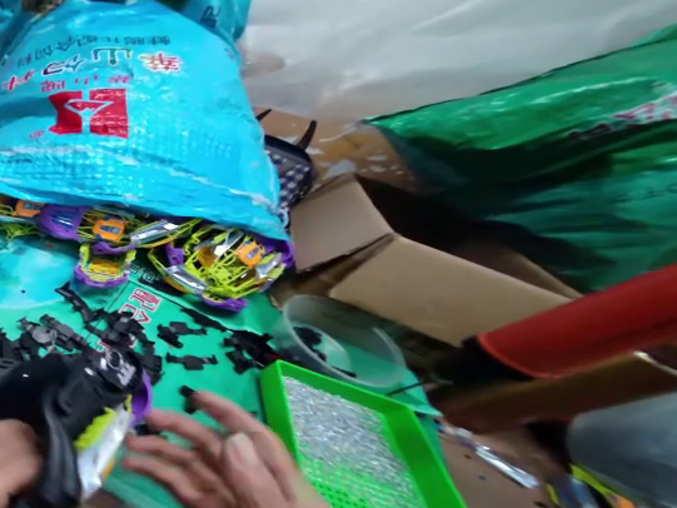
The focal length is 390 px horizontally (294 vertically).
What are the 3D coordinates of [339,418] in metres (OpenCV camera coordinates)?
(0.009, 0.221, 0.496)

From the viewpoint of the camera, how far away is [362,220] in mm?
647

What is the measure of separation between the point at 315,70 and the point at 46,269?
1.930 ft

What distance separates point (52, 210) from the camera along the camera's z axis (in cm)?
39.1

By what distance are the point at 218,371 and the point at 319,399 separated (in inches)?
4.27

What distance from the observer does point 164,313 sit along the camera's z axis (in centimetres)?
47.1

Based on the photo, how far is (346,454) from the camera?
1.496 feet

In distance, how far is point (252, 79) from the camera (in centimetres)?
74.9

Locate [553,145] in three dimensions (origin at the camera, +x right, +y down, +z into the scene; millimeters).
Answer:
(199, -160, 695)

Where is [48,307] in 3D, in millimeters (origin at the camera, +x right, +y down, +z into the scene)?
(-251, 75, 352)

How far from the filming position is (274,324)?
0.593m

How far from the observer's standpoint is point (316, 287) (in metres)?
0.620

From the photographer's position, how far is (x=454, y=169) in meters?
0.746

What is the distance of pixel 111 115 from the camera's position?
16.95 inches

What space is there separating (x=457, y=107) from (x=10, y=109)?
55.6 cm
